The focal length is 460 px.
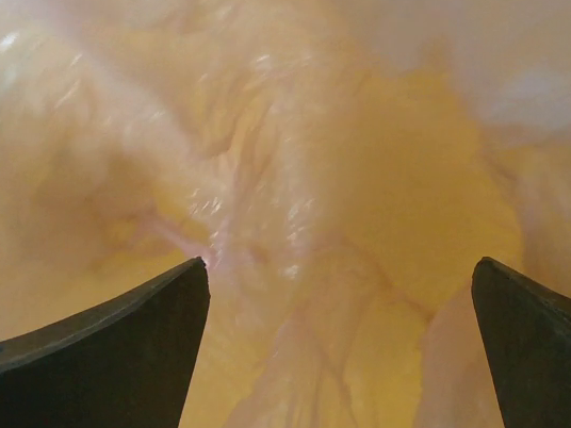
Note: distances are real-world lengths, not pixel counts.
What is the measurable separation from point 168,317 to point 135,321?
0.018m

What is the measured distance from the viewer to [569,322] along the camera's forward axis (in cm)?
8.2

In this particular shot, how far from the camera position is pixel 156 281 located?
123mm

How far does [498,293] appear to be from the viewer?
0.118 meters

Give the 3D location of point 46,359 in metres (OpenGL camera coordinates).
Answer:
(-0.036, -0.022, -0.075)

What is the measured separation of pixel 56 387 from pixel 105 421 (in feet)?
0.060

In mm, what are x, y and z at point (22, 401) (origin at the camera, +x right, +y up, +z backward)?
(-36, -26, -69)

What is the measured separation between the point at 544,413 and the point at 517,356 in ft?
0.054

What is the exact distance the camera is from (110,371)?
0.091 meters

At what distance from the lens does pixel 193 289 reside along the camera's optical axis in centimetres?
13.8

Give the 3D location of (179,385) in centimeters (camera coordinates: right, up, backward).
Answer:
(-2.8, -4.6, -12.7)

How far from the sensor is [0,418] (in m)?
0.065

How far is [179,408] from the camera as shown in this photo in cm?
12.7

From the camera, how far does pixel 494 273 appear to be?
0.122 metres

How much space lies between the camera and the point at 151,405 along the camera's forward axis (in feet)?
0.360
